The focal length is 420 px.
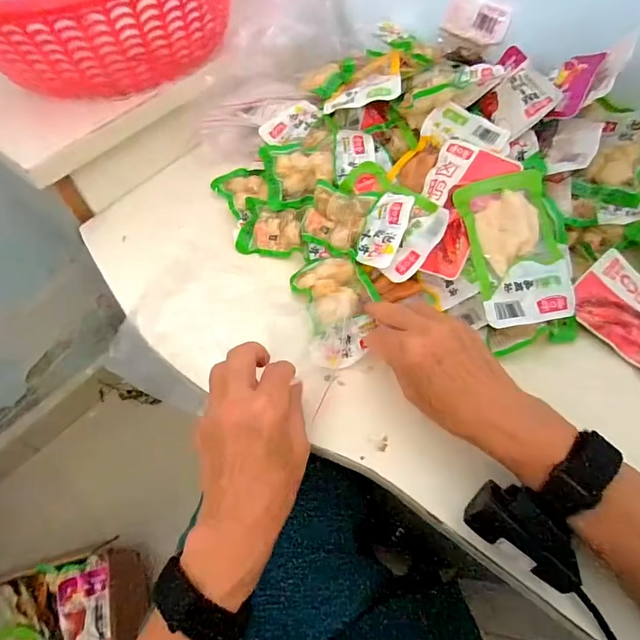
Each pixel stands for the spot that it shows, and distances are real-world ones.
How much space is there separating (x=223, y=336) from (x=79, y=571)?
662 mm

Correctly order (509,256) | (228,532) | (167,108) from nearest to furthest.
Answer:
1. (228,532)
2. (509,256)
3. (167,108)

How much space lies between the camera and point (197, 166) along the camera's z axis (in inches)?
21.16

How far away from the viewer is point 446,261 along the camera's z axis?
0.389 metres

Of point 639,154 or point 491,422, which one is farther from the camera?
point 639,154

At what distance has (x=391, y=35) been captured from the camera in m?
0.528

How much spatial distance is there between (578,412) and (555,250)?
14.8 cm

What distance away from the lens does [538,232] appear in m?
0.384

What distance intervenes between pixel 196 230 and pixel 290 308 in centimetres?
18.6

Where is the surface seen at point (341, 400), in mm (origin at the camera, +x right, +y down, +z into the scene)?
(19, 71, 372)

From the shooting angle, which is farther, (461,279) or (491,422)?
(461,279)

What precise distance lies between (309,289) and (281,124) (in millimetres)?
222

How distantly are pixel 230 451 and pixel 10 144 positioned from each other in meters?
0.555

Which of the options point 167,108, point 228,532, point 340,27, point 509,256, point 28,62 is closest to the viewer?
point 228,532

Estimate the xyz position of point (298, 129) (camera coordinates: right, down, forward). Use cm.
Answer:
(-2.6, -22.7, 49.7)

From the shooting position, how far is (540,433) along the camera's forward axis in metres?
0.283

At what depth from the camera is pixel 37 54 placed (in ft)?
1.329

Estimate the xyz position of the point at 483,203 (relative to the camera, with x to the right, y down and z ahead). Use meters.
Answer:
(0.151, -0.108, 0.389)

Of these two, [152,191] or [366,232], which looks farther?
[152,191]

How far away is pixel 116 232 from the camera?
49.4 cm

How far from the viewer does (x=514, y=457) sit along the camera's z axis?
28.3 centimetres

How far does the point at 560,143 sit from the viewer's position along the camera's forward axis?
41.7 cm

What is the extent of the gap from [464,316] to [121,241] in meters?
0.389
